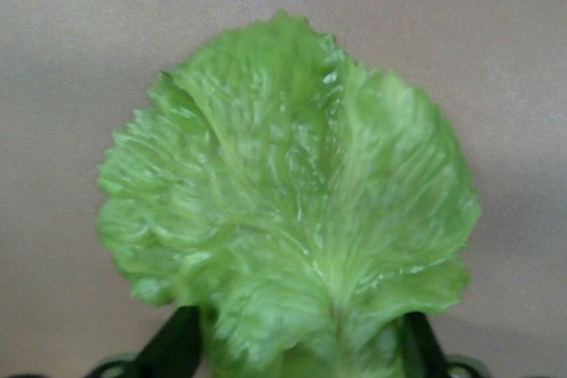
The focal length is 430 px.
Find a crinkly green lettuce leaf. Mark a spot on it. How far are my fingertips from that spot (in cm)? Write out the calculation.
Where the fingertips would meet: pixel (304, 324), depth ~ 16.4 cm
Crinkly green lettuce leaf: pixel (289, 191), depth ~ 12.2 cm
Ahead = object depth - fingertip depth = 12.2 - 16.4 = -4.2 cm
Right of the fingertips ~ -0.1 cm
Down from the fingertips ~ -5.3 cm
Straight-line distance = sqrt(ahead**2 + right**2 + down**2) = sqrt((-4.2)**2 + (-0.1)**2 + (-5.3)**2) = 6.8 cm
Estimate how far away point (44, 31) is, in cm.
13.7
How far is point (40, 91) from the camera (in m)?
0.140
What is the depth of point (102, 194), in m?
0.145
